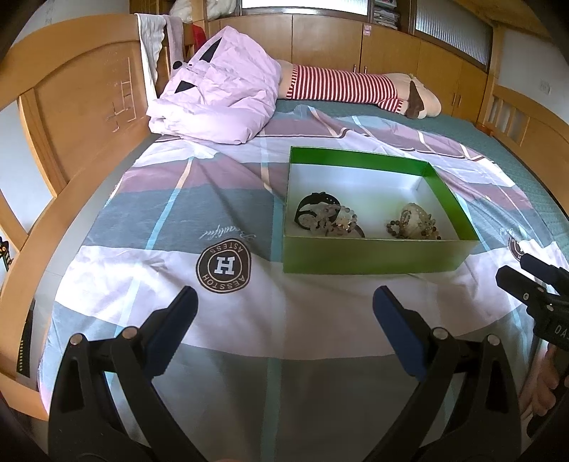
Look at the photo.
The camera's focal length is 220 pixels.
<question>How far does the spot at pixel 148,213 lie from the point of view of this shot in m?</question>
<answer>0.351 m</answer>
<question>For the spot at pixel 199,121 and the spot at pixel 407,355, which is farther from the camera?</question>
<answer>the spot at pixel 199,121</answer>
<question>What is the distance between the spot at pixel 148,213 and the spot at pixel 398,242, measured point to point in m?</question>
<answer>0.404 m</answer>
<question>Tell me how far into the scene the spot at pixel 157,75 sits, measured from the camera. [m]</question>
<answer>0.511 m</answer>
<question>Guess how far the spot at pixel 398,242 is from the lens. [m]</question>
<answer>0.218 m</answer>
